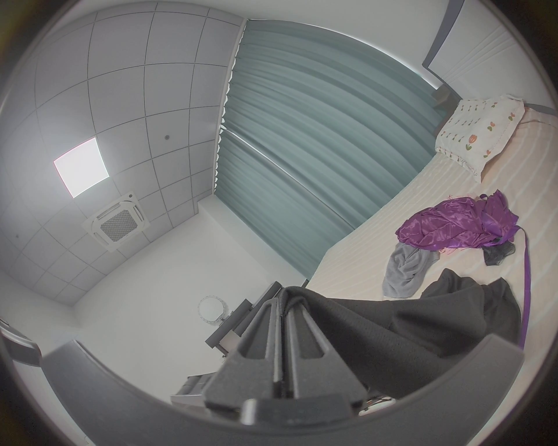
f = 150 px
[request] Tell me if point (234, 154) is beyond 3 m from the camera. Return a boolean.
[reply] false
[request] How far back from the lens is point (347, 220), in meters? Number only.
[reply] 1.81
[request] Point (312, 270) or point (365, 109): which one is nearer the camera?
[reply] point (365, 109)
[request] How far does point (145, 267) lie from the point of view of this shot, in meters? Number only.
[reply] 2.33
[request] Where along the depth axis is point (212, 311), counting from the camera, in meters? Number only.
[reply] 2.39
